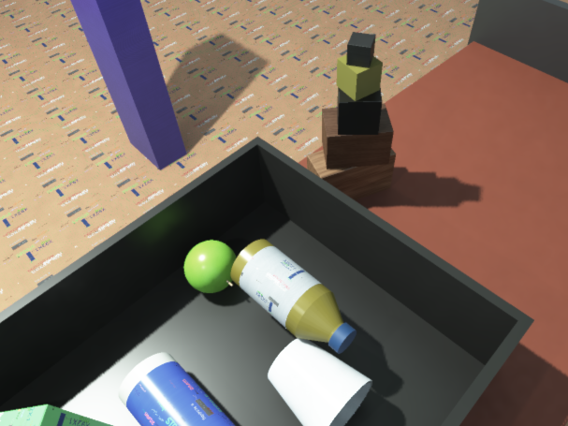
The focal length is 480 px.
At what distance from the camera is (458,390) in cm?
52.9

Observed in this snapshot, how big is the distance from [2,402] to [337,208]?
0.446m

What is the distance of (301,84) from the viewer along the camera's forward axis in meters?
2.367

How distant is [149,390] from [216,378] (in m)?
0.093

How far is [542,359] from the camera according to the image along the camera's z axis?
1.797 ft

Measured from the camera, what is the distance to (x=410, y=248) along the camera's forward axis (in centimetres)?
51.8

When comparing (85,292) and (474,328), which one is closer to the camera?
(474,328)

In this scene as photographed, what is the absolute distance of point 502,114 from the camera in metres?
0.827

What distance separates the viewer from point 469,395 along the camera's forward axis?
41.3cm

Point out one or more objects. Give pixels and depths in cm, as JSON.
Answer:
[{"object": "block", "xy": [360, 50], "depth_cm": 53.7}, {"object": "bottle", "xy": [291, 295], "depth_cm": 49.6}, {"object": "cup", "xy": [318, 388], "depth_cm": 46.5}]

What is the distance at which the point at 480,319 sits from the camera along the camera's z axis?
19.65 inches

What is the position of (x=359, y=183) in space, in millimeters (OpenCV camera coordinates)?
(112, -44, 693)

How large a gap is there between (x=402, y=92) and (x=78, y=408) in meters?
0.721

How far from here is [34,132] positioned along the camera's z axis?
2247mm

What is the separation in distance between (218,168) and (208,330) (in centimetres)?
20.5

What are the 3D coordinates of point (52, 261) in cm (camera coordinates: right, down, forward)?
(-84.1, 17.8, 177.4)

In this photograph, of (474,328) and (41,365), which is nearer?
(474,328)
